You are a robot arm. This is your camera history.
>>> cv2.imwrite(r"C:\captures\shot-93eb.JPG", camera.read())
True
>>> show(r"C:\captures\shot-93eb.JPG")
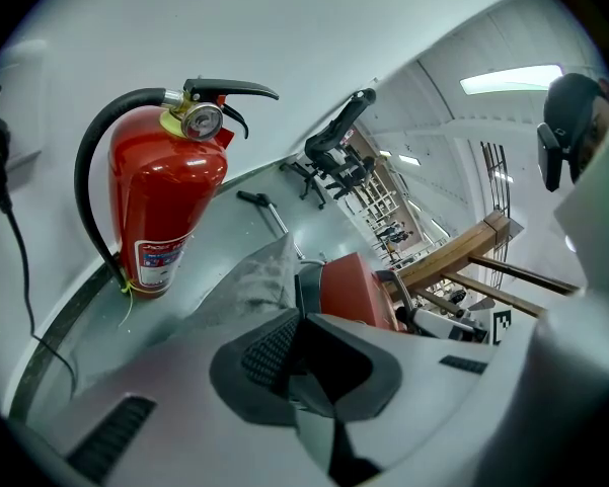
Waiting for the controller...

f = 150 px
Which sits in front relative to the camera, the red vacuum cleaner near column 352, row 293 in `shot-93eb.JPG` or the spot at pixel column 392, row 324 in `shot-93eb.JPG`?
The nearer one is the red vacuum cleaner near column 352, row 293 in `shot-93eb.JPG`.

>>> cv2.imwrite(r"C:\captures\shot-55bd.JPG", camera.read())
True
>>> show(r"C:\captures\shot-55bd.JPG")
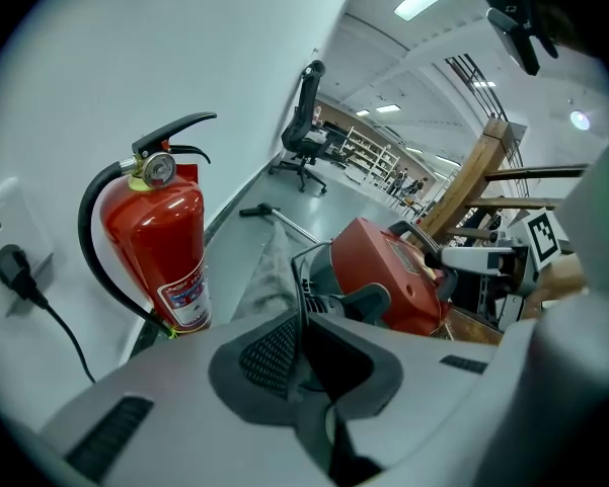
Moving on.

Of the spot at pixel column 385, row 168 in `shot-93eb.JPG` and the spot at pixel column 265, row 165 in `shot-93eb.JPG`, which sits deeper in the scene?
Probably the spot at pixel column 385, row 168 in `shot-93eb.JPG`.

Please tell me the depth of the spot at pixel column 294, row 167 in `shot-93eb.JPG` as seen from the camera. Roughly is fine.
I'd estimate 147cm.

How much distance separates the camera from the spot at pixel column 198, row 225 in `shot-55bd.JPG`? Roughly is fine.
Depth: 17cm.

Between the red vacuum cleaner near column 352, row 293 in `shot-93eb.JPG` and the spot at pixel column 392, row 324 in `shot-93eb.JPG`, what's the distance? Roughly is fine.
~12cm

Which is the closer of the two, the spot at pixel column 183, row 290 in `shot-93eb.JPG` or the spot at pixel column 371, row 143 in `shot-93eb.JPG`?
That's the spot at pixel column 183, row 290 in `shot-93eb.JPG`.

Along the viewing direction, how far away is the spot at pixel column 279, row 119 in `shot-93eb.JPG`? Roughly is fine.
Roughly 49cm.

